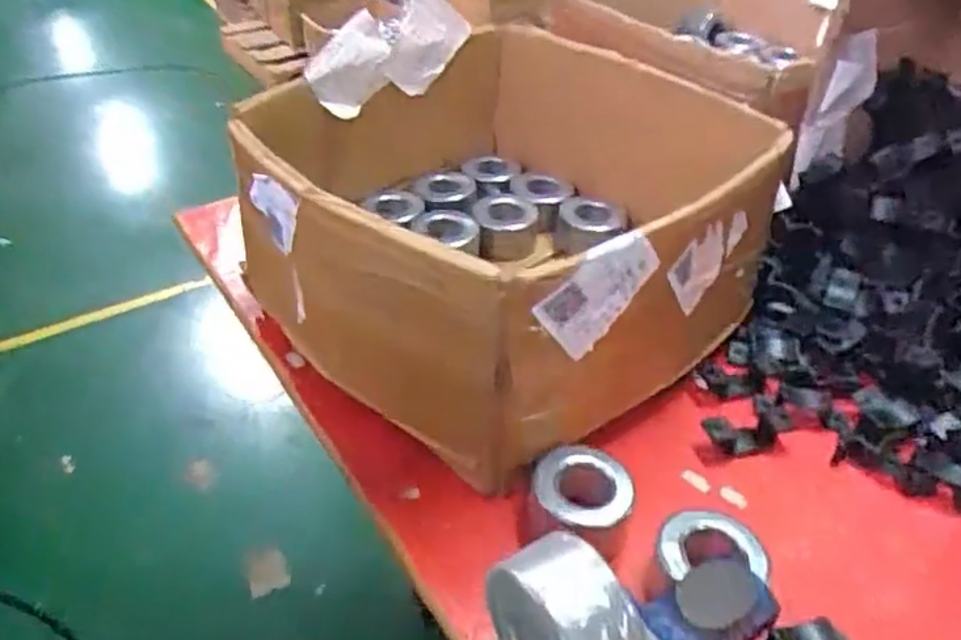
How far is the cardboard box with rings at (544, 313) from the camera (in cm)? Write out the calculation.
Edges: (228, 141), (792, 141)
Physical span ≈ 46.3 cm
Span in the image = 792 - 228 = 564 px
Focal length ≈ 790 px
Distance = focal length * physical span / span in the image = 790 * 46.3 / 564 = 64.9 cm
